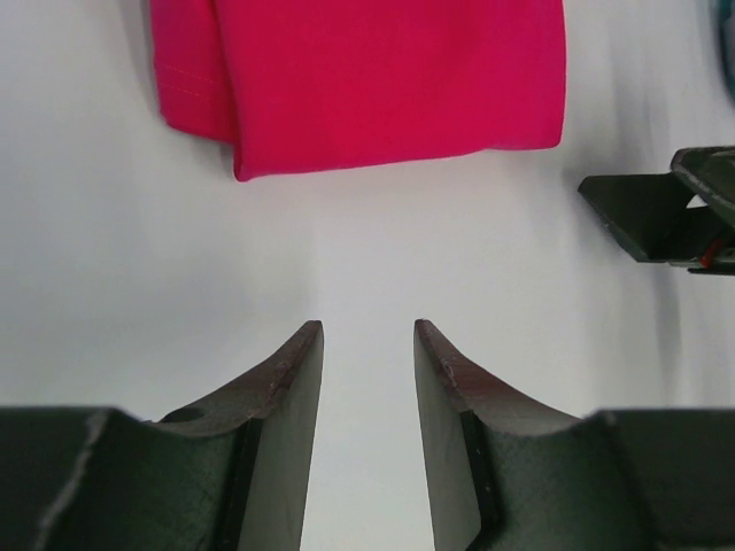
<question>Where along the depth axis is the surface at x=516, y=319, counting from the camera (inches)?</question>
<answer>11.7 inches</answer>
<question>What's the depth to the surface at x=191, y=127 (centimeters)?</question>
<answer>18.0 centimeters</answer>
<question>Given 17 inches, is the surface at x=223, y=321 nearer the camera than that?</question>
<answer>yes</answer>
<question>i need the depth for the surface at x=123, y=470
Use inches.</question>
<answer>1.5 inches</answer>
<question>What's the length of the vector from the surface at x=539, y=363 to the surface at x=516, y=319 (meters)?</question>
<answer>0.039 meters</answer>
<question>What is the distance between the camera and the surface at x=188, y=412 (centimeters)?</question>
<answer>7.5 centimeters</answer>
